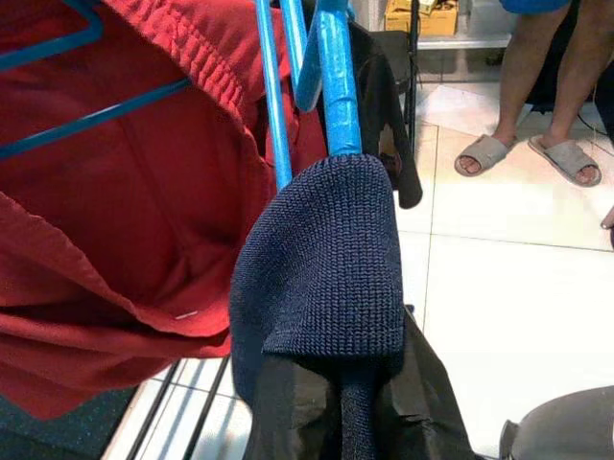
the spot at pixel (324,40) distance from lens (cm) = 10
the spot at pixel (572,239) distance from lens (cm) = 103
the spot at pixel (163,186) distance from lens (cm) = 30
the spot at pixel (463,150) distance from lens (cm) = 132
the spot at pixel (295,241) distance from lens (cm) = 8
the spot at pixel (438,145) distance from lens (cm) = 136
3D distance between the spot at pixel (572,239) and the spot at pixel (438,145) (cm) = 52
